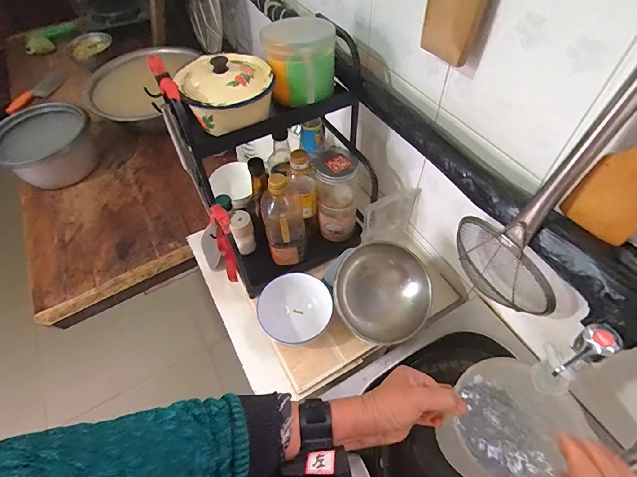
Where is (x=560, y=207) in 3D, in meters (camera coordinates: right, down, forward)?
(0.277, -0.036, 0.406)

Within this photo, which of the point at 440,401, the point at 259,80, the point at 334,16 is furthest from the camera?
the point at 334,16

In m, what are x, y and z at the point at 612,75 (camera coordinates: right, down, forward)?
(0.283, -0.157, 0.342)

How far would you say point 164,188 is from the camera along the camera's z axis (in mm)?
1078

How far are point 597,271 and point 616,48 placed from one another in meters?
0.217

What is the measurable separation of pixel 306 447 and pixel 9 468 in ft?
0.899

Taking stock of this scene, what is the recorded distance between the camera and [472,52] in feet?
1.487

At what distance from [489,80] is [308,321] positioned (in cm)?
50.5

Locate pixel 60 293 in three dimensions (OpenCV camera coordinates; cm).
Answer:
(-64.5, 13.8, 88.8)

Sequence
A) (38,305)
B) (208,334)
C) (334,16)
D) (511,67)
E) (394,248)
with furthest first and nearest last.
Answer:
(208,334)
(38,305)
(334,16)
(394,248)
(511,67)

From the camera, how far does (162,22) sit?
1512mm

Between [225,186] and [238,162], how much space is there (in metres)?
0.082

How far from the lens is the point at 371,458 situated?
540 mm

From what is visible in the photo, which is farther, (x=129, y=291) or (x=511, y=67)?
(x=129, y=291)

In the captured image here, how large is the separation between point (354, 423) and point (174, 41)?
68.74 inches

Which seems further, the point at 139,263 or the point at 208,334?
the point at 208,334

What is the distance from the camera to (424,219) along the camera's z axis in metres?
0.743

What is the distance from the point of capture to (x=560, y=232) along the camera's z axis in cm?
40.6

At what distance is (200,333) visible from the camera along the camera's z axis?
195.7 cm

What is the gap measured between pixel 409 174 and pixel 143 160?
894 millimetres

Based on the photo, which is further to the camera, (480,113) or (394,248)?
(394,248)

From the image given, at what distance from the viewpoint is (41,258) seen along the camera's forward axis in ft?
3.273

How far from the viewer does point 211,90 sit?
0.539 m
